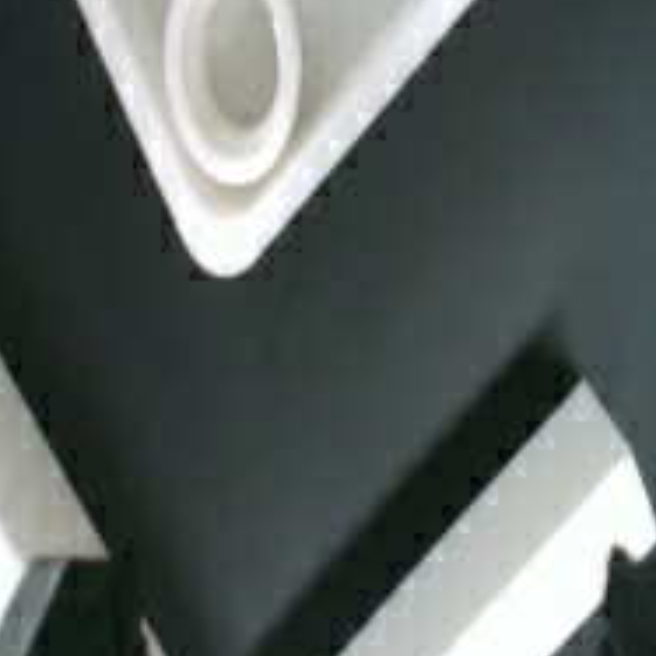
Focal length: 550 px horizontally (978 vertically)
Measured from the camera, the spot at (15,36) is 16.2 centimeters away.
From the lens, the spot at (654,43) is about 16.6 centimeters away.
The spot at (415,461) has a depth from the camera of 18.9 centimeters.
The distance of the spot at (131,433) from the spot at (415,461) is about 9.5 centimeters.
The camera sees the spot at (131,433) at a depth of 18.4 centimeters.
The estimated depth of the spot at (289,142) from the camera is 16.6 centimeters.
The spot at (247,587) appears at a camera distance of 19.6 centimeters.
